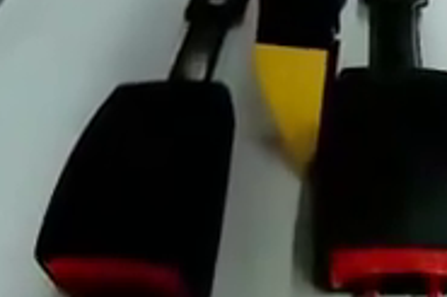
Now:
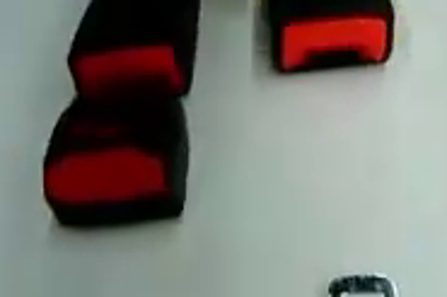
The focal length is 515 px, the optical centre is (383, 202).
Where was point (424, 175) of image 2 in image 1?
out of view
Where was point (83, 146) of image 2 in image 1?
out of view
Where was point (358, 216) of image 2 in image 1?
out of view
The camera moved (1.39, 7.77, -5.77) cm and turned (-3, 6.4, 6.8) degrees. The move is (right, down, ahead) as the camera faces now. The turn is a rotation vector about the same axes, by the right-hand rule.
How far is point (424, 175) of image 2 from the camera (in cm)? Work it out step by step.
In image 1: out of view, so can't triangulate
Depth: about 20.3 cm
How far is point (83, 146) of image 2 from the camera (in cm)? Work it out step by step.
In image 1: out of view, so can't triangulate
Depth: about 15.5 cm
